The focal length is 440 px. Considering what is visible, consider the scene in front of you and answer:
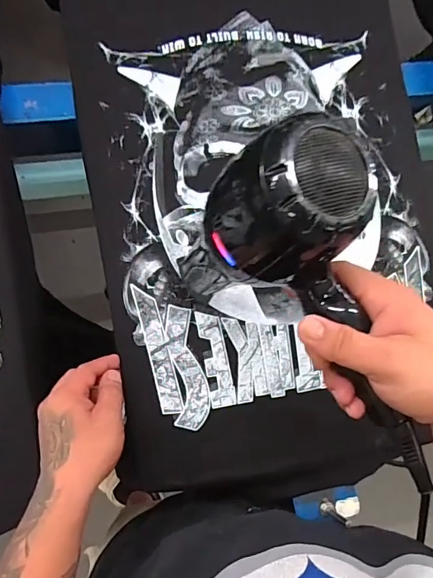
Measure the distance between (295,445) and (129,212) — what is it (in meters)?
0.328

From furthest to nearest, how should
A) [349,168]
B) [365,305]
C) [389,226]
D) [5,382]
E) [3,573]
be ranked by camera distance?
1. [389,226]
2. [5,382]
3. [3,573]
4. [365,305]
5. [349,168]

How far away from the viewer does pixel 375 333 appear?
27.9cm

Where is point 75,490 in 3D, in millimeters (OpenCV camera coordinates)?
(-121, 175, 370)

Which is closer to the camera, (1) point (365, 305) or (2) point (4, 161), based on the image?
(1) point (365, 305)

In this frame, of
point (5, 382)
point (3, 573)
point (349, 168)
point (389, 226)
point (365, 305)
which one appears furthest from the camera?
point (389, 226)

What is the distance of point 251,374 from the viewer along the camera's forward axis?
499mm

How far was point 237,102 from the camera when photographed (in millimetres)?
583

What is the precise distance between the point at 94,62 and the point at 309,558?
57.0 centimetres

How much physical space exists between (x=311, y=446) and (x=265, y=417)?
0.222 ft

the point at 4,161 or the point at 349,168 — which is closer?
the point at 349,168

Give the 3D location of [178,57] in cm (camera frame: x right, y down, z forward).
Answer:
(-4.1, -26.7, 59.2)

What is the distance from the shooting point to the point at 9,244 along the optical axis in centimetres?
51.5

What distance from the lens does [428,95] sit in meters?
0.703

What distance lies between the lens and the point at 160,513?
1.749ft

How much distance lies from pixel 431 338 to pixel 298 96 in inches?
16.62

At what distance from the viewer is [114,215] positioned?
0.533 m

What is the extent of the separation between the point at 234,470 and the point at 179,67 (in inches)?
19.01

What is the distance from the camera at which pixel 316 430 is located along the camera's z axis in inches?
19.56

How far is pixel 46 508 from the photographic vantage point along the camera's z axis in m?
0.359

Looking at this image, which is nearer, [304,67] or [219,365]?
[219,365]

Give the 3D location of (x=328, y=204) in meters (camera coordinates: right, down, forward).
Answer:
(0.060, -0.042, 0.241)

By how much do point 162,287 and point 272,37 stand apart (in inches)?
13.53
